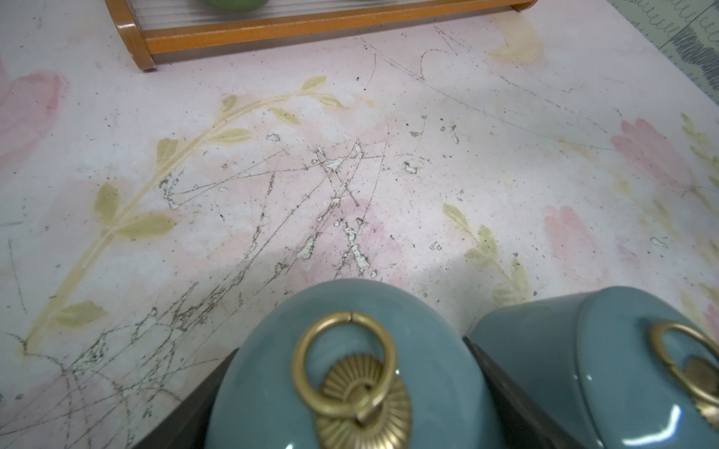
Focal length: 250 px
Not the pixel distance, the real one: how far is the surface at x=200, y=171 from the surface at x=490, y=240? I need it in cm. Approximately 21.7cm.
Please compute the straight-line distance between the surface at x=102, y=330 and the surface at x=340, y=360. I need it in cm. Approximately 14.1cm.
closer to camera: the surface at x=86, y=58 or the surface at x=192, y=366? The surface at x=192, y=366.
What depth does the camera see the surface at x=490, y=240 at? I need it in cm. Approximately 19.8cm.
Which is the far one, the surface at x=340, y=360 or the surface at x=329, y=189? The surface at x=329, y=189.
